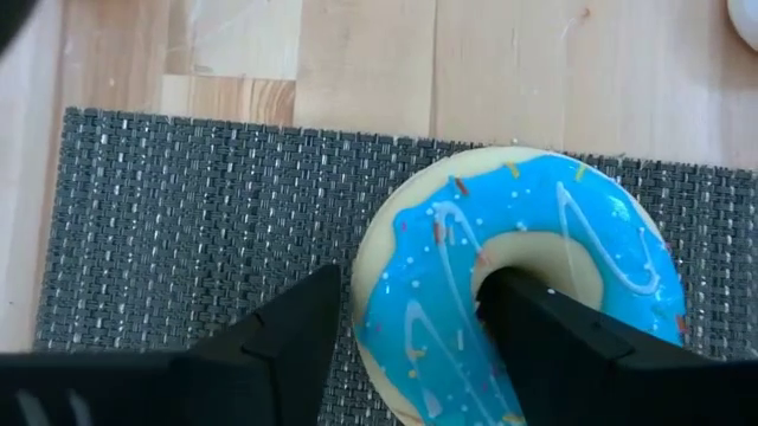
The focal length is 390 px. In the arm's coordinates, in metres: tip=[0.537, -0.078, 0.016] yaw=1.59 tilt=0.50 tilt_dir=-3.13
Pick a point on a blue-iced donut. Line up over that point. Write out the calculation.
Blue-iced donut: at (501, 207)
Spot straight below the gripper: (417, 284)
Offset right in the image ≈ 0.019 m
Offset up in the image ≈ 0.018 m
Image right, in the arm's axes = (cos(yaw), sin(yaw)) = (cos(1.59), sin(1.59)) = (-0.019, 1.000)
Image up, in the arm's axes = (-sin(yaw), cos(yaw)) = (-1.000, -0.019)
Move = offset right × image right + offset up × image up = 0.019 × (-0.019, 1.000) + 0.018 × (-1.000, -0.019) = (-0.018, 0.019) m
New position = tip + move = (0.537, -0.078) + (-0.018, 0.019) = (0.519, -0.059) m
Distance to move = √((-0.018)² + 0.019²) = 0.026 m
Lined up already (within 0.02 m)? 0.026 ≥ 0.02, so no
